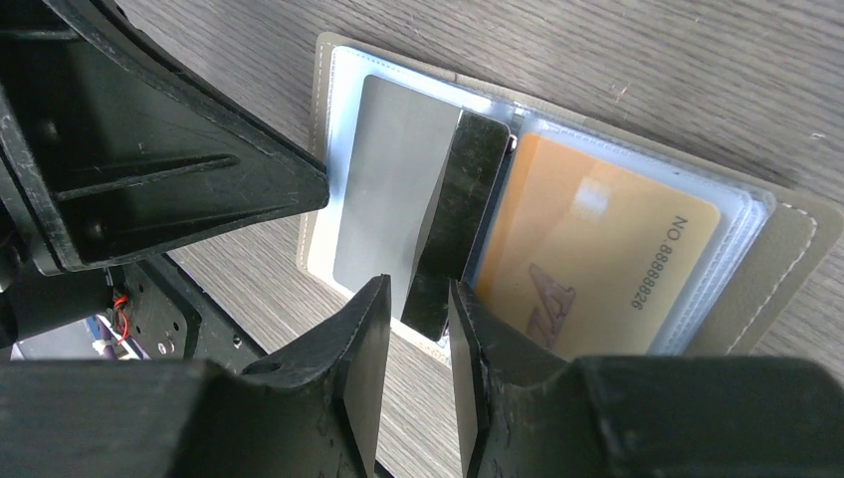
Query: A person stands in front of the camera, facing it. Which of their hands, left or right, is farther from the gold card located at (599, 234)?
Result: Right.
Query: Relative to the gold card located at (599, 234), is the camera's pointing error a rightward one?
Result: No.
